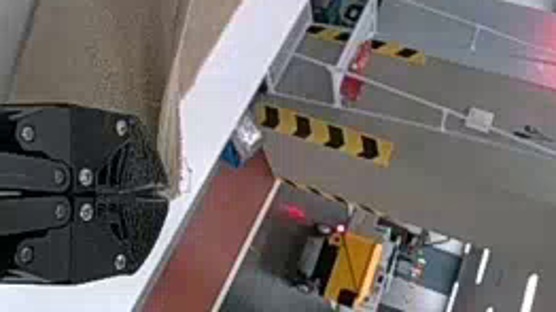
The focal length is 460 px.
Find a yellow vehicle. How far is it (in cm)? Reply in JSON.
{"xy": [340, 255], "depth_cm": 476.2}
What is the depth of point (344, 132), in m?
2.39
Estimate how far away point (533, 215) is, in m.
2.26
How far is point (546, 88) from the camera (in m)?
2.42
